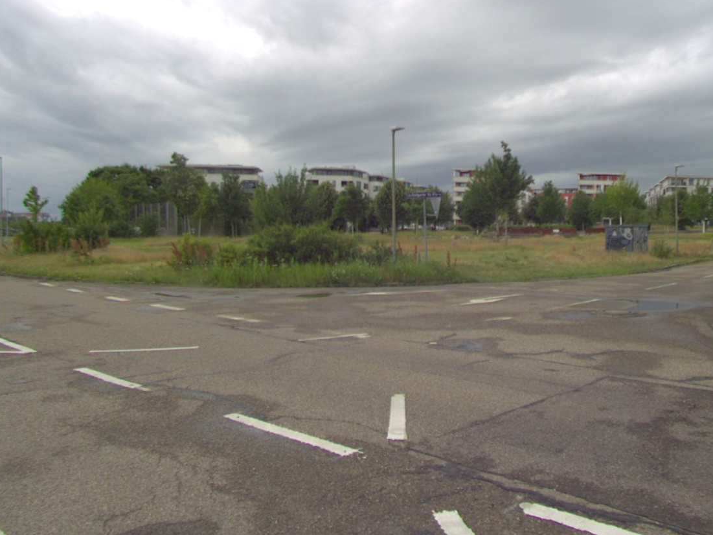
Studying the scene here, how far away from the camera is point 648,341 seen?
911 centimetres

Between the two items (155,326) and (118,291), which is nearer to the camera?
(155,326)

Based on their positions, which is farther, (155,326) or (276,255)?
(276,255)

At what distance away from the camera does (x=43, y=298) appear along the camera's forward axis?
17908 millimetres

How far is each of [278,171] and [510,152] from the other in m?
20.2

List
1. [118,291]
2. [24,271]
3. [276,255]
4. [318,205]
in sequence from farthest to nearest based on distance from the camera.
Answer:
[24,271] > [318,205] > [276,255] > [118,291]

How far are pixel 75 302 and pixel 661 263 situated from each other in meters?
25.2

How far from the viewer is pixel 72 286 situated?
21.7 m

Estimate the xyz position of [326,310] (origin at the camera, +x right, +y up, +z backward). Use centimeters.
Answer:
(-61, -87, -1388)

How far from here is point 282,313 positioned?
44.0 feet

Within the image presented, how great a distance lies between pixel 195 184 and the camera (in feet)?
122

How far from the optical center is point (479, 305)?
1399 centimetres

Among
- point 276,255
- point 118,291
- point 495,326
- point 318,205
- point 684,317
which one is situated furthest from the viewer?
point 318,205

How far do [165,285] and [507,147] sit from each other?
2550 cm

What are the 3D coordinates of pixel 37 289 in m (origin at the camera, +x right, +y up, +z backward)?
(-9.67, -0.63, -20.73)

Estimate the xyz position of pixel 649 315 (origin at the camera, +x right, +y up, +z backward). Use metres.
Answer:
(5.59, -0.88, -11.94)

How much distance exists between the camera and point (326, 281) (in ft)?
69.6

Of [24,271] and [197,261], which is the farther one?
[24,271]

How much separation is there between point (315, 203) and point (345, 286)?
6218 millimetres

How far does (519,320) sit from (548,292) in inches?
228

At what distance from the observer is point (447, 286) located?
20222mm

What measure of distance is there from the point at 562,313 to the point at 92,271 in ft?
68.6

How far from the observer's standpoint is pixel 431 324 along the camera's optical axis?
36.2ft
